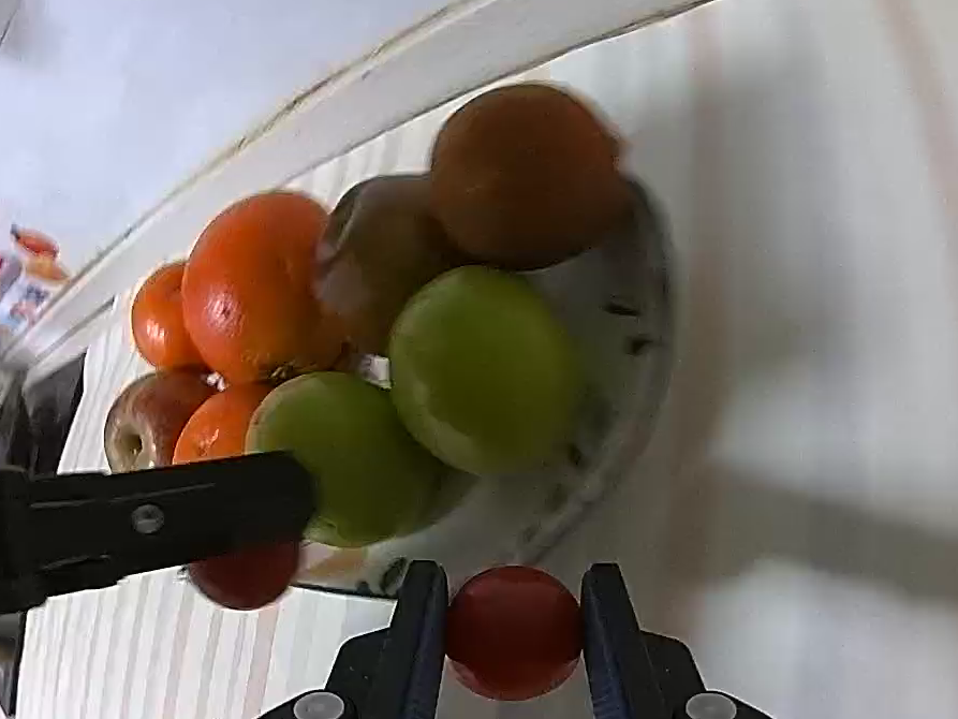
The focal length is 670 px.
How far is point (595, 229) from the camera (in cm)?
17.1
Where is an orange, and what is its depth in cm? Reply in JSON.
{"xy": [250, 310], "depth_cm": 23.0}
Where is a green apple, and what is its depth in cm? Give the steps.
Position in the image: (483, 358)
Endpoints: (424, 287), (543, 462)
Size in the image = sqrt((543 - 424)^2 + (462 - 287)^2) = 212 px
Physical size ≈ 5.6 cm
Distance from the camera = focal length * physical size / size in the image = 670 * 5.6 / 212 = 17.7 cm
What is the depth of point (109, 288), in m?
0.59
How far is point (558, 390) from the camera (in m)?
0.17
